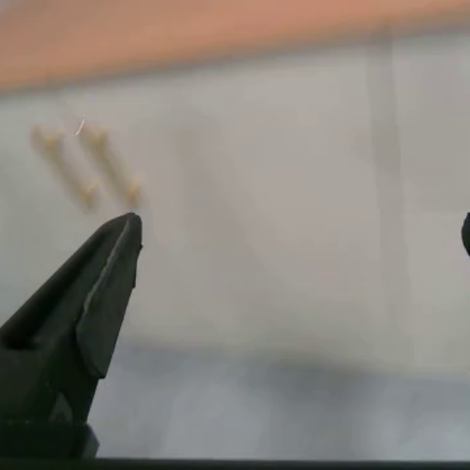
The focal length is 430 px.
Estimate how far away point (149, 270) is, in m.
0.75
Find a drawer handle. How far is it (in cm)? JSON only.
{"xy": [47, 141], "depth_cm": 58.5}
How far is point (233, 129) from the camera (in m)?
0.50
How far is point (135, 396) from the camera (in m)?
1.11
